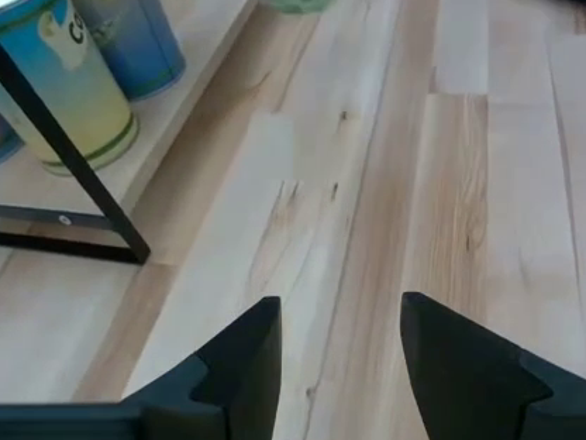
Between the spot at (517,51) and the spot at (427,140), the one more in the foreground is the spot at (427,140).
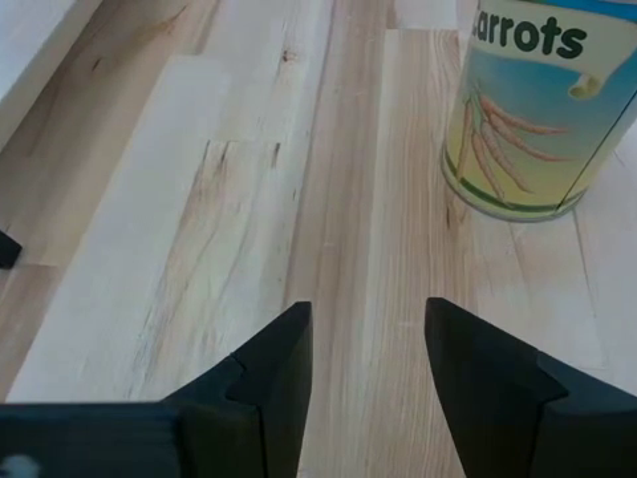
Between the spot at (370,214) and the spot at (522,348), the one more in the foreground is the spot at (522,348).
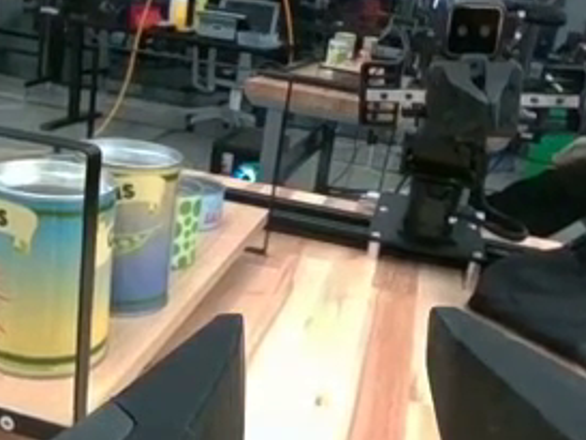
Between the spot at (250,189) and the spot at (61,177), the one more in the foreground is the spot at (61,177).
